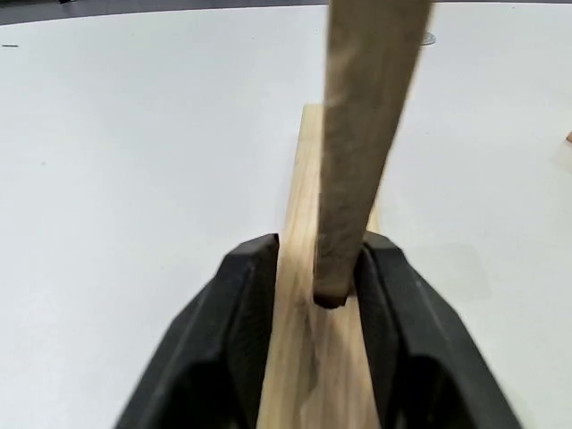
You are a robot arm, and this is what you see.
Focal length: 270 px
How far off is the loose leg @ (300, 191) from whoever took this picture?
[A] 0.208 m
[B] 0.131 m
B
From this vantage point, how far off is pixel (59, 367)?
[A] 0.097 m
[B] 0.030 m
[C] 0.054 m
A
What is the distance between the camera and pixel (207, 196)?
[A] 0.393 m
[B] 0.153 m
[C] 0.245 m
B
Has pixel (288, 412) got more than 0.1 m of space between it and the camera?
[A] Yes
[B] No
B
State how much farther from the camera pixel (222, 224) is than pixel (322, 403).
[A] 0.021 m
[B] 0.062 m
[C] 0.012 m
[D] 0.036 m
B
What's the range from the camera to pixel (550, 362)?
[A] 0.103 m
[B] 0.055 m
A
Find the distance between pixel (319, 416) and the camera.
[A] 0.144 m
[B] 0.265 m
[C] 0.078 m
C
